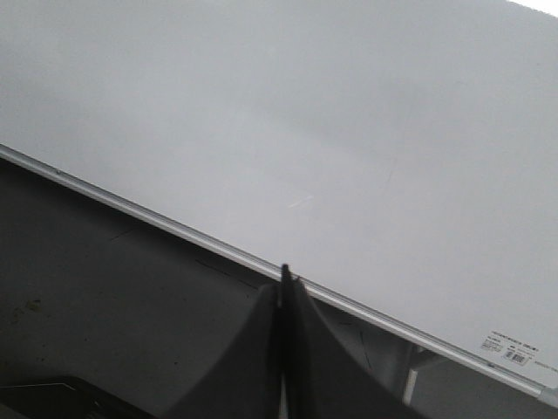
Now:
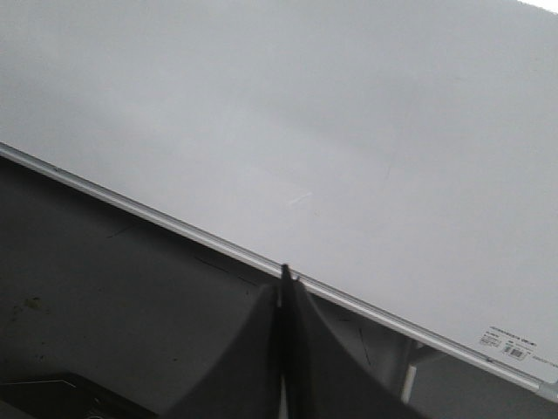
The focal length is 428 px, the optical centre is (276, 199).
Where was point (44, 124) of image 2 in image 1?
[44, 126]
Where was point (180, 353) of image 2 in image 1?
[180, 357]
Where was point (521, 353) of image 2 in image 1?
[523, 359]
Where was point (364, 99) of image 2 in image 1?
[365, 102]
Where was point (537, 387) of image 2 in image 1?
[539, 392]
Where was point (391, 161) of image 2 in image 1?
[391, 165]
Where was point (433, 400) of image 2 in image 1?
[434, 404]
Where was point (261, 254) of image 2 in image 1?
[262, 257]
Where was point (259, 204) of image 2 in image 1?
[259, 207]
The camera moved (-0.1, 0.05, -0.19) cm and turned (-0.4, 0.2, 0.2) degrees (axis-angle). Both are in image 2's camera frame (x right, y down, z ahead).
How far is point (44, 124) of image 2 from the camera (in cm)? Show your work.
Same point in image 1: (44, 126)
Lens distortion: small
With the camera's turn undone = (44, 126) rotated by (0.4, -0.2, -0.2) degrees = (42, 124)
Disparity in x = 42 − 44 = -2 px, too small to triangulate
Depth ≈ 48.7 cm
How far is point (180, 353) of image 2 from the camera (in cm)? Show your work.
Same point in image 1: (180, 357)
Lens distortion: small
With the camera's turn undone = (180, 357) rotated by (0.4, -0.2, -0.2) degrees = (179, 354)
Disparity in x = 179 − 180 = -1 px, too small to triangulate
Depth ≈ 107.4 cm
